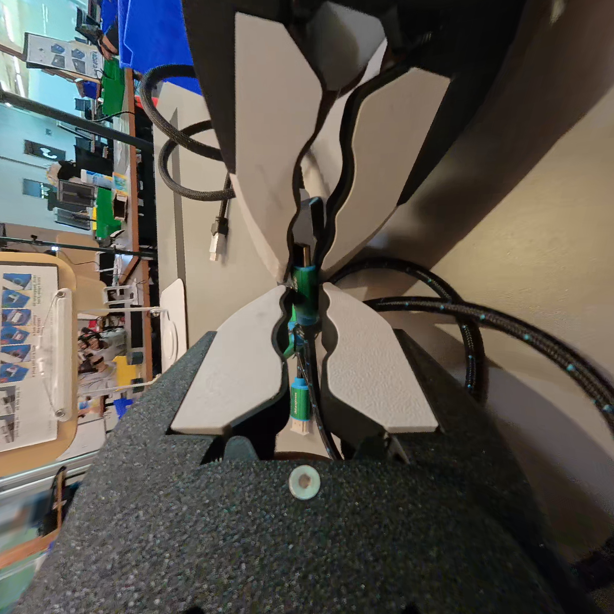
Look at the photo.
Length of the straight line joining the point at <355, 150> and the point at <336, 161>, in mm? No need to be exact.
116 millimeters
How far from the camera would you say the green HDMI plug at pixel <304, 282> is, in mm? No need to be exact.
125 millimeters
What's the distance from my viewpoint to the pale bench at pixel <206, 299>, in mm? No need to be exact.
385 millimeters
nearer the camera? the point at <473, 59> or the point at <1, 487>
the point at <473, 59>
